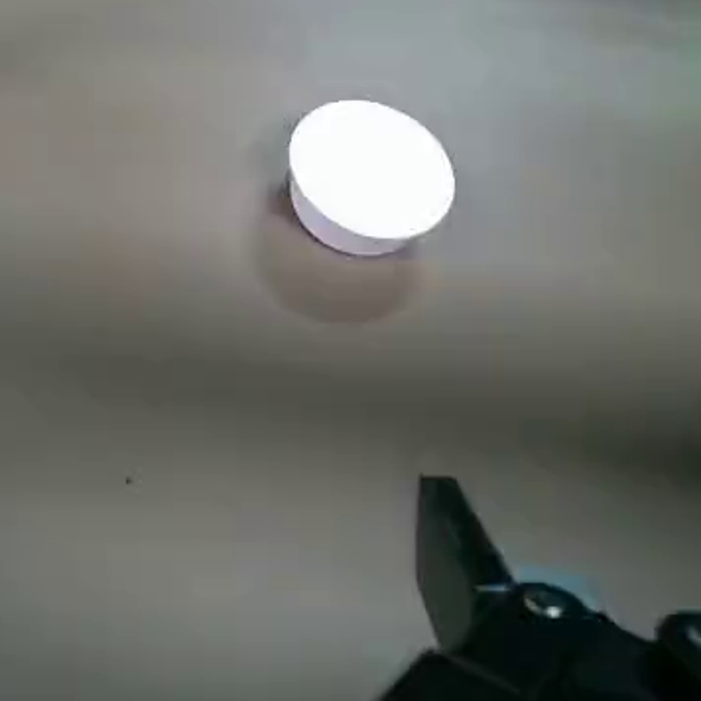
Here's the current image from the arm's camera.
(1) The bowl at (369, 176) is on the left or the right of the end effector?
A: left
B: right
Solution: B
(2) how far in front of the tool tip is the bowl at (369, 176), along the approach
A: 0.392m
B: 1.164m
C: 0.676m
D: 2.004m
Solution: A
(3) Tell me whether the bowl at (369, 176) is above or below the gripper axis in the wrist view, and how far.
A: down: 0.046m
B: up: 0.046m
Solution: B
